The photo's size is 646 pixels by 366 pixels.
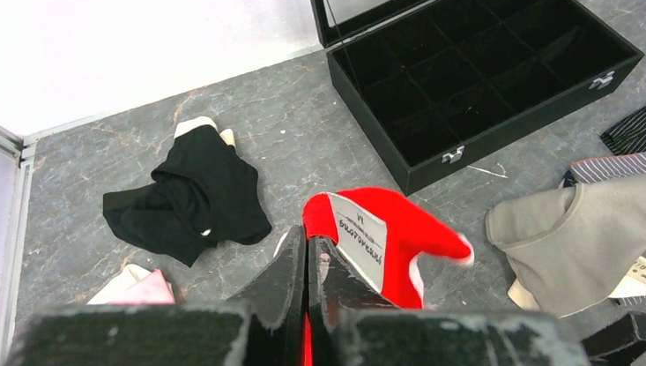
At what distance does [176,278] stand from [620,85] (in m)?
0.711

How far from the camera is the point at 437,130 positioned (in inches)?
20.93

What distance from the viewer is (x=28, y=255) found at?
59.8cm

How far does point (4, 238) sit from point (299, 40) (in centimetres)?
63.8

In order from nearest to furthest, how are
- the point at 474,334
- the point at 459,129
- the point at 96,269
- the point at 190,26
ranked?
the point at 474,334 → the point at 459,129 → the point at 96,269 → the point at 190,26

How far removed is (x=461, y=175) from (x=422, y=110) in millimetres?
108

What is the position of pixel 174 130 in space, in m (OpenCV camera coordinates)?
(-0.261, -0.091, 0.661)

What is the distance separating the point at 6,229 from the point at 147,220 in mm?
366

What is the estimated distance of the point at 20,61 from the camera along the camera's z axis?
23.22 inches

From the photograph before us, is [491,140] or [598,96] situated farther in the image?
[598,96]

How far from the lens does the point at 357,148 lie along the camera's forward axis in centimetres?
59.1

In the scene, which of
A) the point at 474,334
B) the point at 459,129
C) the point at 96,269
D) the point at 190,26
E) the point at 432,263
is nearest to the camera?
the point at 474,334

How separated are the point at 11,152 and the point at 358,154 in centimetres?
67.2

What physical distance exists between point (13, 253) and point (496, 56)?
0.828m

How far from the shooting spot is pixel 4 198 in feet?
2.248

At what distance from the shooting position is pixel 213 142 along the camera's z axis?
580 millimetres

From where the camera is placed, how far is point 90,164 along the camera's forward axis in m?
0.658

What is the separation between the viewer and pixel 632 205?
425 millimetres

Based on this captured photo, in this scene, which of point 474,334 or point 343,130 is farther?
point 343,130

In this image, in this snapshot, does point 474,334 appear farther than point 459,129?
No

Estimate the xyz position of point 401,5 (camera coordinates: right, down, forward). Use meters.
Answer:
(0.121, -0.274, 0.591)

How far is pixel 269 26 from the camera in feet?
2.127

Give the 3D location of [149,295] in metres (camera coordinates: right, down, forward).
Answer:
(-0.237, 0.153, 0.510)
